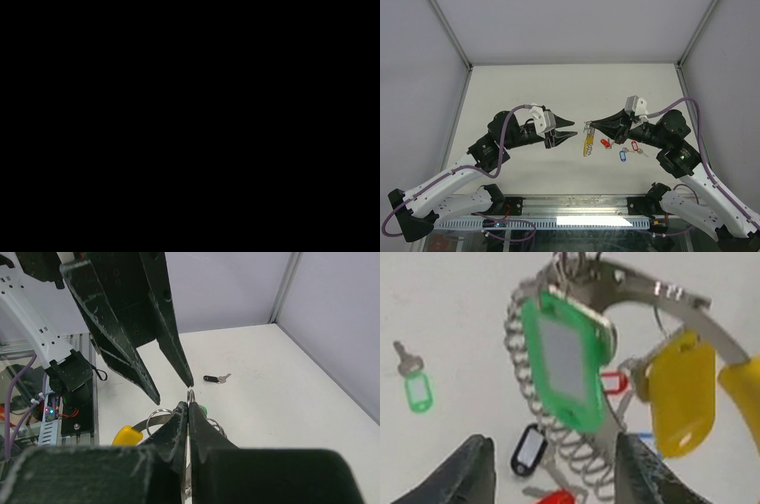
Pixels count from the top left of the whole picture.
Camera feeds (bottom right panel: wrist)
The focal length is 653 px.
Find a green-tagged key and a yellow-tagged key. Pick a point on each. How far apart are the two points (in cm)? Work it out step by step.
Green-tagged key: at (570, 360), depth ≈ 16.3 cm
Yellow-tagged key: at (679, 396), depth ≈ 17.8 cm
Difference in the image plane ≈ 3.2 cm
Depth difference = 17.8 - 16.3 = 1.5 cm
Total distance = √(difference in the image plane² + depth difference²) = √(3.2² + 1.5²) = 3.5 cm
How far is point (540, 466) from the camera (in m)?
0.532
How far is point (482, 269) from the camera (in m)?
0.702
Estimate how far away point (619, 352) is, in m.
0.595
